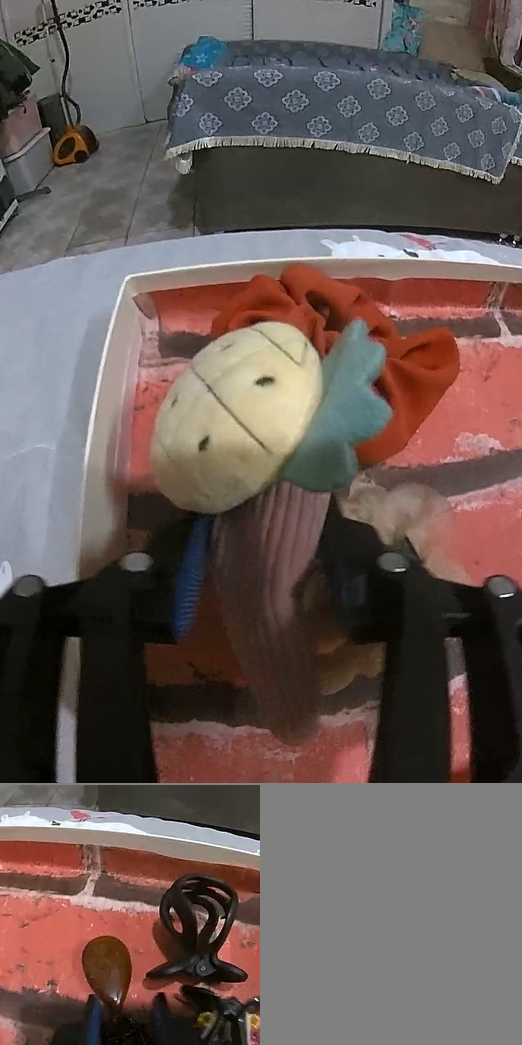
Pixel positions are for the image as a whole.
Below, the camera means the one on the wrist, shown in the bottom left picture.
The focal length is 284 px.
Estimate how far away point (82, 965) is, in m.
0.148
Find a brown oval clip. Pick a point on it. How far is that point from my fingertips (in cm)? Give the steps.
Where the fingertips would meet: at (125, 1011), depth ≈ 12.9 cm
Brown oval clip: at (107, 970), depth ≈ 13.8 cm
Forward = object depth - fingertip depth = 13.8 - 12.9 = 0.9 cm
Right of the fingertips ≈ -0.8 cm
Down from the fingertips ≈ -1.9 cm
Straight-line distance = sqrt(forward^2 + right^2 + down^2) = sqrt(0.9^2 + (-0.8)^2 + (-1.9)^2) = 2.2 cm
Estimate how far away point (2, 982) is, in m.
0.142
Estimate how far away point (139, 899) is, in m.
0.173
